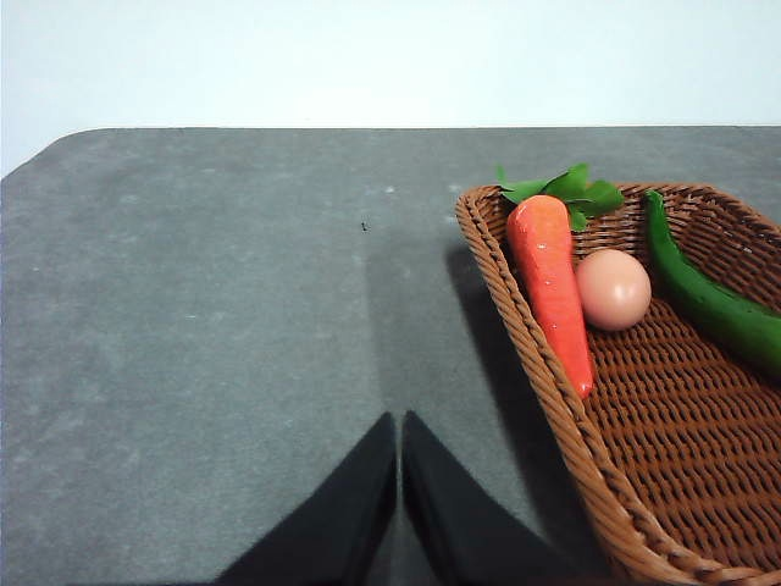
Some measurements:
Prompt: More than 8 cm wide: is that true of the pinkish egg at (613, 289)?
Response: nope

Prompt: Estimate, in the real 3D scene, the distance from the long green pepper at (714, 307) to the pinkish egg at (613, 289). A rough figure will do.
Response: about 6 cm

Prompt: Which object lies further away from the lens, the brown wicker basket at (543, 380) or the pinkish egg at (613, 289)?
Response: the pinkish egg

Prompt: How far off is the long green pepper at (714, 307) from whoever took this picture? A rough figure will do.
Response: about 32 cm

